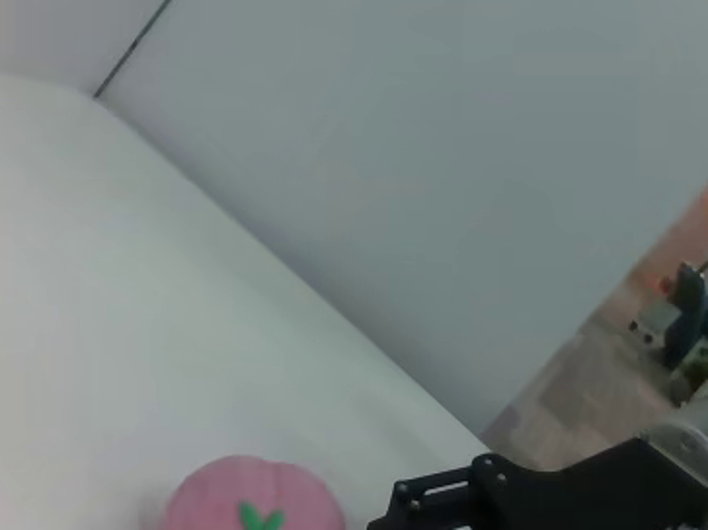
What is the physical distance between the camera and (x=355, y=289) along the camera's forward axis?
0.818 meters

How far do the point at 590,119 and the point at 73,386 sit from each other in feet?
1.411

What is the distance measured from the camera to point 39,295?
0.510m

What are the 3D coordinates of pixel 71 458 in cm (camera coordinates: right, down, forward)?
(-9.8, 6.7, 41.4)

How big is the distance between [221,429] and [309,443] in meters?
0.069

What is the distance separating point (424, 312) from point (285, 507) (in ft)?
1.426

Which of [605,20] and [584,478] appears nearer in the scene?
[584,478]

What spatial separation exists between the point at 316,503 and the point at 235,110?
47.6cm

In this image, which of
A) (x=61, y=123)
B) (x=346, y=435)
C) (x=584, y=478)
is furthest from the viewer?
(x=61, y=123)

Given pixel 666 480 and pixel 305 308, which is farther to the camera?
pixel 305 308

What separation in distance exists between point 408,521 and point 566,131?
1.294ft

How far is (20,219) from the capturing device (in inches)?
22.41

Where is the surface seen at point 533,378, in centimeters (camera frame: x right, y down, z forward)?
(12.1, 7.7, 79.9)

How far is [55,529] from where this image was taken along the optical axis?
372 millimetres

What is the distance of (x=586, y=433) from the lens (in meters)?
3.190

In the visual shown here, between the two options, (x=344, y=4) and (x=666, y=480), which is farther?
(x=344, y=4)

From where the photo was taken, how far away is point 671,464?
1.615 feet

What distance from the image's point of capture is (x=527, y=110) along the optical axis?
779 millimetres

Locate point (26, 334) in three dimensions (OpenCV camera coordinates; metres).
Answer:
(-0.129, 0.027, 0.472)

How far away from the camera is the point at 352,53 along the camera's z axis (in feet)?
2.627

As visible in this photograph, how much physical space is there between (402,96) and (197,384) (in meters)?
0.321

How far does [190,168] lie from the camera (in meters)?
0.835

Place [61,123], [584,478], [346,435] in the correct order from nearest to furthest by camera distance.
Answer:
[584,478]
[346,435]
[61,123]
